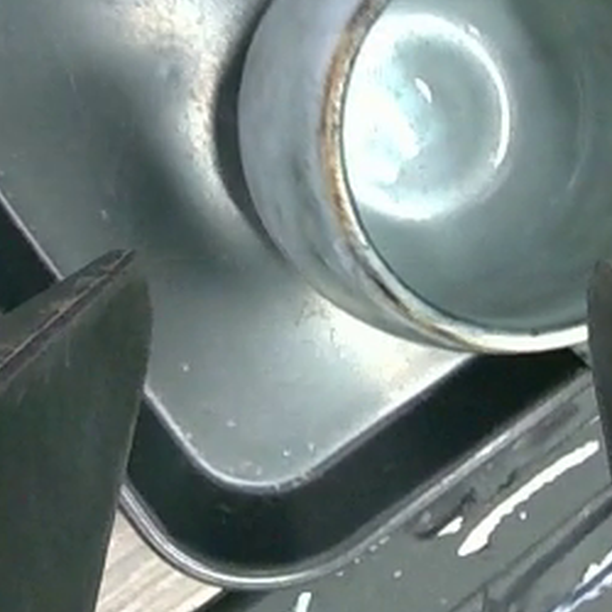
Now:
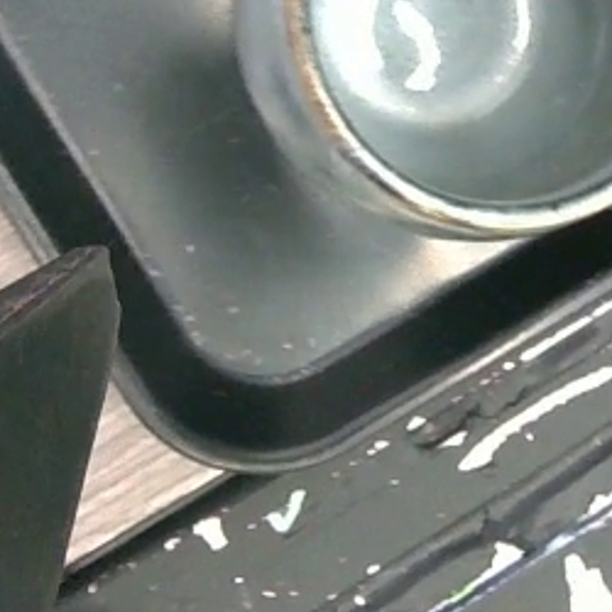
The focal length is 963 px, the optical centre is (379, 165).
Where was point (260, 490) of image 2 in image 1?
[267, 598]
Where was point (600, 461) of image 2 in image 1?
[591, 530]
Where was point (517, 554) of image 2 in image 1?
out of view
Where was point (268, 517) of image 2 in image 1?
out of view
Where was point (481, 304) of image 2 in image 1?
[472, 396]
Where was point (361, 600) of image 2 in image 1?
out of view
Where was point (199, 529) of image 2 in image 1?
out of view
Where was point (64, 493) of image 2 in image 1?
on the gripper
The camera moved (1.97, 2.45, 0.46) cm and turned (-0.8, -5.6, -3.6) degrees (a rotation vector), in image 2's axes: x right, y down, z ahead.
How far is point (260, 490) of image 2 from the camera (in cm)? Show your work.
Match in image 1: (267, 598)
Lens distortion: small
Corrected for the turn = (267, 598) rotated by (0.8, 5.6, 3.6) degrees = (336, 574)
Disparity in y = 574 - 490 = 84 px
Pixels from centre = 574 - 165 = 409 px
Depth = (focal length * move down - pixels from centre * move ahead) / disparity = (963 * 2.45 - 409 * 0.46) / 84 = (2359.35 - 188.14) / 84 = 2171.21 / 84 = 25.8 cm
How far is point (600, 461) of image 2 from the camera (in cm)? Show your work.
Match in image 1: (591, 530)
Lens distortion: small
Corrected for the turn = (591, 530) rotated by (0.8, 5.6, 3.6) degrees = (667, 540)
Disparity in y = 540 - 461 = 79 px
Pixels from centre = 540 - 165 = 375 px
Depth = (focal length * move down - pixels from centre * move ahead) / disparity = (963 * 2.45 - 375 * 0.46) / 79 = (2359.35 - 172.5) / 79 = 2186.85 / 79 = 27.7 cm
